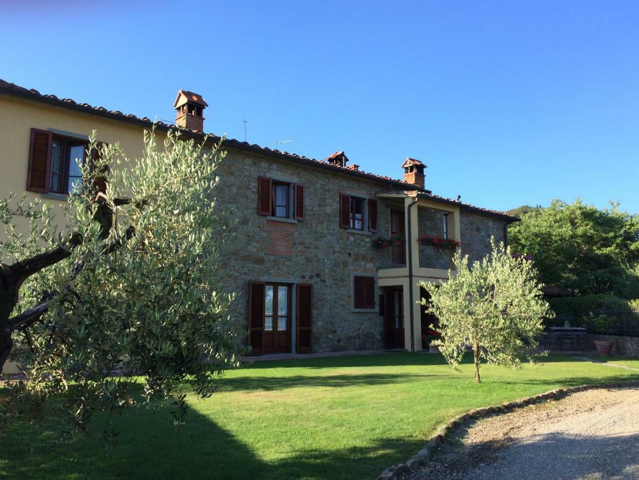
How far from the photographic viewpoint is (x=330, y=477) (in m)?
4.15

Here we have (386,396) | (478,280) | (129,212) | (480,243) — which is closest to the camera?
(129,212)

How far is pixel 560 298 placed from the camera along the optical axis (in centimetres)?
2108

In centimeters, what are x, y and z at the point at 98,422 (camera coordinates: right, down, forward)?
(-254, 210, 582)

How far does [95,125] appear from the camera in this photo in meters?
11.0

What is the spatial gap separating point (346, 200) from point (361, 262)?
6.57 ft

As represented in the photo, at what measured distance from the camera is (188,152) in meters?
4.07

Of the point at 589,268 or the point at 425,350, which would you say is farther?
the point at 589,268

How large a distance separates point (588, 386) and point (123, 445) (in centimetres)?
809

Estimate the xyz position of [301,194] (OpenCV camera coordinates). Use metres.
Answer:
(-0.52, -1.31, 14.64)

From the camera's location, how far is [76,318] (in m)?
3.00

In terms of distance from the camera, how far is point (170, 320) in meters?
3.28

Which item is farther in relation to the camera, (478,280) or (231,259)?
(231,259)

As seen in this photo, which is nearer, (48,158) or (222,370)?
(222,370)

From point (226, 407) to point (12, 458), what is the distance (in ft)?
8.85

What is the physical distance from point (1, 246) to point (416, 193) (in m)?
13.3

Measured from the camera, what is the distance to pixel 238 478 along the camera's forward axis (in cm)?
408

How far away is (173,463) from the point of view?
442 cm

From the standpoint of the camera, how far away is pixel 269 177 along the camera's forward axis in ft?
45.7

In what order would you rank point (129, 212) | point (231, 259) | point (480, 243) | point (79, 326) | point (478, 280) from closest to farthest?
point (79, 326) < point (129, 212) < point (478, 280) < point (231, 259) < point (480, 243)

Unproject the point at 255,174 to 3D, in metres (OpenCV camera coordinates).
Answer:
(-1.72, -1.78, 13.68)

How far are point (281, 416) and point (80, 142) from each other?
310 inches

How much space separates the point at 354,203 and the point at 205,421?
36.9 feet
